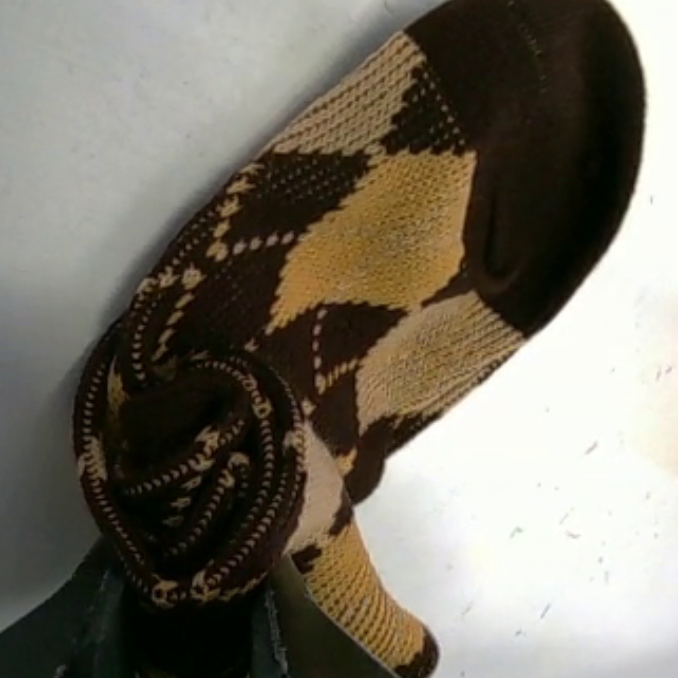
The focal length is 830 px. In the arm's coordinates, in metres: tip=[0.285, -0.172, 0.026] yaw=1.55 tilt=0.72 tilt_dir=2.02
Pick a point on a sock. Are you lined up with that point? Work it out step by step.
Sock: at (431, 210)
Spot straight below the gripper: (139, 496)
Gap right in the image ≈ 0.053 m
Gap up in the image ≈ 0.052 m
Image right, in the arm's axes = (cos(yaw), sin(yaw)) = (cos(1.55), sin(1.55)) = (0.021, 1.000)
Image up, in the arm's axes = (-sin(yaw), cos(yaw)) = (-1.000, 0.021)
Move = gap right * image right + gap up * image up = 0.053 * (0.021, 1.000) + 0.052 * (-1.000, 0.021) = (-0.051, 0.054) m
New position = tip + move = (0.285, -0.172) + (-0.051, 0.054) = (0.234, -0.118) m
Length of the move = sqrt((-0.051)^2 + 0.054^2) = 0.074 m
Lined up (within 0.02 m)? 0.074 >= 0.02, so no
